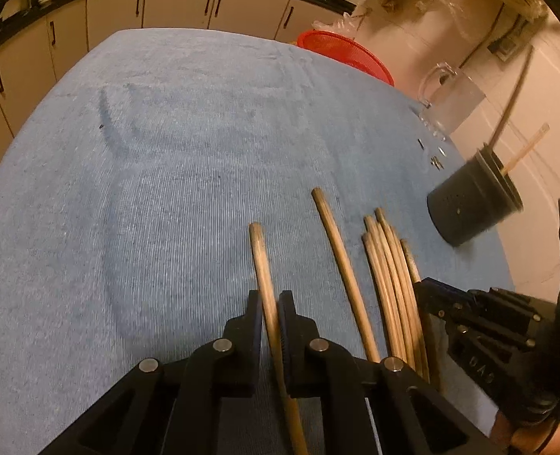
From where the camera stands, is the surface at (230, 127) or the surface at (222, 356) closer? The surface at (222, 356)
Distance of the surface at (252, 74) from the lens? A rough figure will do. 24 cm
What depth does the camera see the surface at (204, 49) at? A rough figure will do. 25 cm
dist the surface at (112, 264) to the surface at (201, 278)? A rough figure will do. 5 cm
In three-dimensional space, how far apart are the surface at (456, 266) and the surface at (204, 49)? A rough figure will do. 41 cm
